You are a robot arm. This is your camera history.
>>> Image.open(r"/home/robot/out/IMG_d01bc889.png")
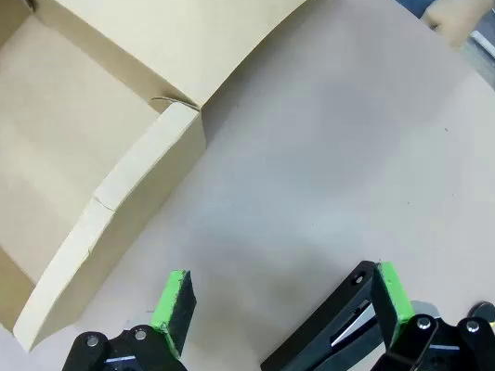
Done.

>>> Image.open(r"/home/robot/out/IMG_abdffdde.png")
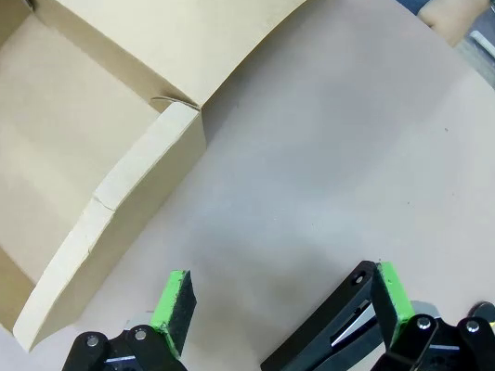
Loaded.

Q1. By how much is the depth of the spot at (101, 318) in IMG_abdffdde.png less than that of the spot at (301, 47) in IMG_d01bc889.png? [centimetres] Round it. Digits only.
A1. 4

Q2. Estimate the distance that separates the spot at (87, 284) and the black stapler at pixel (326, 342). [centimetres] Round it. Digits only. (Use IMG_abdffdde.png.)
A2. 17

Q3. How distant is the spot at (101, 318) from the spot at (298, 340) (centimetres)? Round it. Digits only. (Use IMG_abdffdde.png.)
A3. 16

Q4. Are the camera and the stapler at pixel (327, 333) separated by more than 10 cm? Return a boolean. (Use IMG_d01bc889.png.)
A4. True

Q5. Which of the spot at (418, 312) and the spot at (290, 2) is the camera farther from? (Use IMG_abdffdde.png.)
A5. spot at (290, 2)

